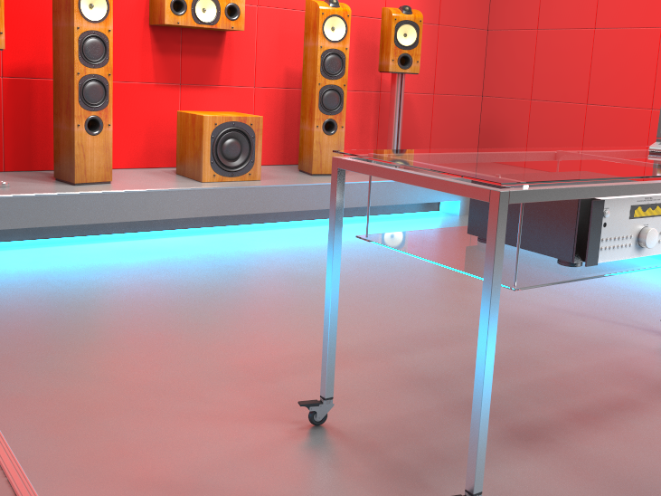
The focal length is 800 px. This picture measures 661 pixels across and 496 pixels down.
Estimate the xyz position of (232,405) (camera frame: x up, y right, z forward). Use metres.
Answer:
(-0.41, -0.26, 2.13)

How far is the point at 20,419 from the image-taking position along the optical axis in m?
1.99

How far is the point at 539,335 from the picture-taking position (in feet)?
9.28

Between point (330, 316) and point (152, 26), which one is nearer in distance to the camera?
point (330, 316)

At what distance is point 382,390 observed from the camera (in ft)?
7.45

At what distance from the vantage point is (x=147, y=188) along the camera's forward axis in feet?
13.2

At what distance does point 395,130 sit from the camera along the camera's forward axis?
16.8 ft

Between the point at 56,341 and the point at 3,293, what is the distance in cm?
60

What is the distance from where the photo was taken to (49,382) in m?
2.22

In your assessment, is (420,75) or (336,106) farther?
(420,75)

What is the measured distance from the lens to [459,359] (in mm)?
2545

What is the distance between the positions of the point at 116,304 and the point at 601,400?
1.70 m

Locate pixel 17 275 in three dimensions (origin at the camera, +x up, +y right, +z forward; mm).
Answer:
(-109, -1256, 3257)

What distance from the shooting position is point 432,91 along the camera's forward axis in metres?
5.86

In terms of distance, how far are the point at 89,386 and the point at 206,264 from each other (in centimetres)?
141

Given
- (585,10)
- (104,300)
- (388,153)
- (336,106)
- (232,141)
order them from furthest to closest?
(585,10)
(336,106)
(232,141)
(104,300)
(388,153)

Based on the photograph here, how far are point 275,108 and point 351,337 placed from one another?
9.05 feet

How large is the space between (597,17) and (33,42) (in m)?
3.51

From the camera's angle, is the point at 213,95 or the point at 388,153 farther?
the point at 213,95

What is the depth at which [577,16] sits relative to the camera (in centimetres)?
535

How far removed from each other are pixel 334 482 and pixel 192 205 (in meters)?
2.56

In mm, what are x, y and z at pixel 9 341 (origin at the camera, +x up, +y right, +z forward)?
(-288, -991, 2514)

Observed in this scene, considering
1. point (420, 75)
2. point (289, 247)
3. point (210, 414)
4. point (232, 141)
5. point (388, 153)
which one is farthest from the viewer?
point (420, 75)
